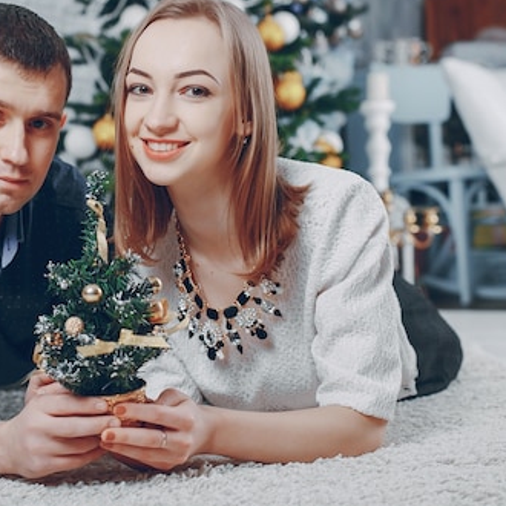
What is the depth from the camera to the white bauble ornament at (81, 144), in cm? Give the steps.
Opposite edges: (79, 124), (79, 159)
Physical span across the line of sight ≈ 11.2 cm
Apparent span = 159 − 124 = 35 px
Focal length ≈ 1000 px
Distance = focal length × physical span ÷ apparent span = 1000 × 11.2 ÷ 35 = 320.0 cm
